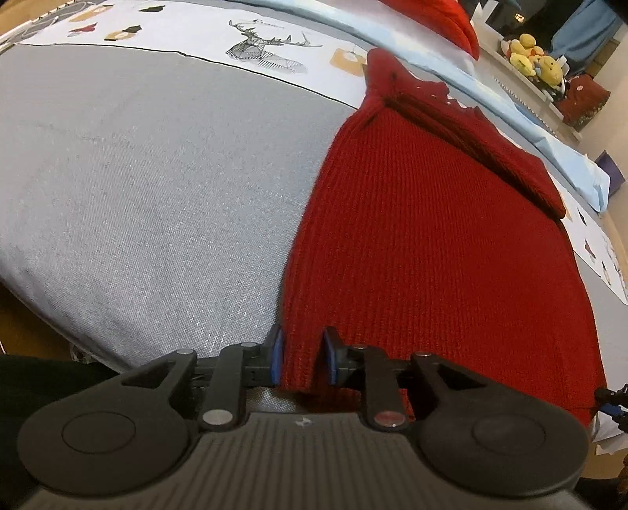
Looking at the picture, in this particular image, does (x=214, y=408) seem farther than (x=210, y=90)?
No

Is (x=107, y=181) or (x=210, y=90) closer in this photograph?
(x=107, y=181)

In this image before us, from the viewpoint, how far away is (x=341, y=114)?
325 millimetres

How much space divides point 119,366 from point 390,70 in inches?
20.03

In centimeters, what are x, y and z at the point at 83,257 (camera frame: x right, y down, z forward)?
(-15.0, -0.4, 15.6)

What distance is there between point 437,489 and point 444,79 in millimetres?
862

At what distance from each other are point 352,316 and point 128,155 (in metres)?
0.220

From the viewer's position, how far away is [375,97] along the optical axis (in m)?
0.345

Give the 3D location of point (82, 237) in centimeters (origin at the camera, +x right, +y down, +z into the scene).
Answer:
(-15.8, -1.8, 16.1)

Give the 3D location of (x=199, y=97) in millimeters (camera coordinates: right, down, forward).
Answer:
(-115, -179, 265)

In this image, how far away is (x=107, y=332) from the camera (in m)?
0.145

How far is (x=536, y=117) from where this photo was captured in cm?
100.9

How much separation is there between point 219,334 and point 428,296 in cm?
14.8

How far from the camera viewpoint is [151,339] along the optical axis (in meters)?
0.151

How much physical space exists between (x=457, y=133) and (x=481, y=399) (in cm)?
40.8

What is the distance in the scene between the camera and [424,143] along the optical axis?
0.326m

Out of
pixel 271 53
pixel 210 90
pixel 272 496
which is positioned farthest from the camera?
pixel 271 53

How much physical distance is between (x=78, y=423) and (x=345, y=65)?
552 millimetres

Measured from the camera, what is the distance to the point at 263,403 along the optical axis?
143mm

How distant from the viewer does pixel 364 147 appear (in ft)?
0.896

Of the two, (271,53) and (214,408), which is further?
(271,53)

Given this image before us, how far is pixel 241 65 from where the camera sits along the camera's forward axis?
0.324 meters

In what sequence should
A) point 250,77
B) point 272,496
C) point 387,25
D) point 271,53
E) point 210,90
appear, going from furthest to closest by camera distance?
point 387,25
point 271,53
point 250,77
point 210,90
point 272,496
